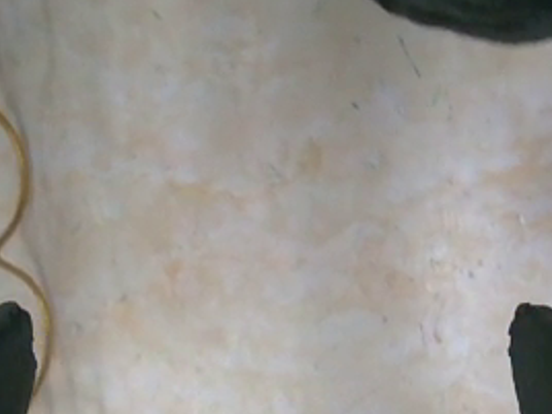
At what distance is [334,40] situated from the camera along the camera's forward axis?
1.436 ft

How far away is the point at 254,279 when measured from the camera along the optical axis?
1.552 ft

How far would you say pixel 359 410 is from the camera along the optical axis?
45.9 cm

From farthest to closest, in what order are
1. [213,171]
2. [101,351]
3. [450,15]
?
[101,351] > [213,171] > [450,15]

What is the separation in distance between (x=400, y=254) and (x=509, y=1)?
150 mm

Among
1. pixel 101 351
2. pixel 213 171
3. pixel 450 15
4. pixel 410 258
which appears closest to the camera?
pixel 450 15

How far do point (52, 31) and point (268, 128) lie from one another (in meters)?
0.155

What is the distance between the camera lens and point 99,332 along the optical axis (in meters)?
0.518

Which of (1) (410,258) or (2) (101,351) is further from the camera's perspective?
(2) (101,351)

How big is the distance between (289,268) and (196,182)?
0.248 feet

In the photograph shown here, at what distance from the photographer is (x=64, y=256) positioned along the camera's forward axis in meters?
0.521

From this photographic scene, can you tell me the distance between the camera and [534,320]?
0.136 metres

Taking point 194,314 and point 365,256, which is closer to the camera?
point 365,256

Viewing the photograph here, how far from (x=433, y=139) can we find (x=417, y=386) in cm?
13.7

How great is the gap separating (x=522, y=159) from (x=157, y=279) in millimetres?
227

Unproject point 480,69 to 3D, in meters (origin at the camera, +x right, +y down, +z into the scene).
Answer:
(0.105, -0.071, 0.411)

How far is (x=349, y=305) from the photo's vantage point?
0.453m

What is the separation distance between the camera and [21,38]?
51.2 cm

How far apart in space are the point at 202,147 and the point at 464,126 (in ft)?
0.499

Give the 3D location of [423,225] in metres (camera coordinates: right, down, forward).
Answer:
(0.079, 0.010, 0.432)

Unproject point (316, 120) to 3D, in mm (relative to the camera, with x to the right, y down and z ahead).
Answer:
(22, -48, 447)

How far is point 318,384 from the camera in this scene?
1.529 feet

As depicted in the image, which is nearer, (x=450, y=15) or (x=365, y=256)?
(x=450, y=15)
